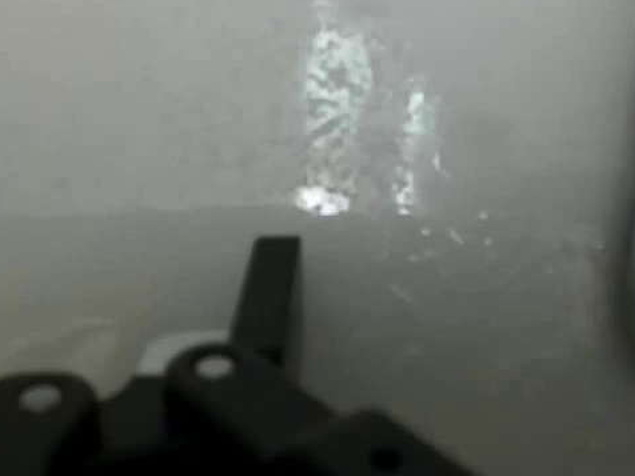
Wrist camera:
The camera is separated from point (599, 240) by 16.0 centimetres.
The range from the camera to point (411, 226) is 16.3 centimetres.
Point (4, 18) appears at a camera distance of 16.7 centimetres.
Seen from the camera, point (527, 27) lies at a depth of 16.0 centimetres.
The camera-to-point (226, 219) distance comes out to 16.5 centimetres.
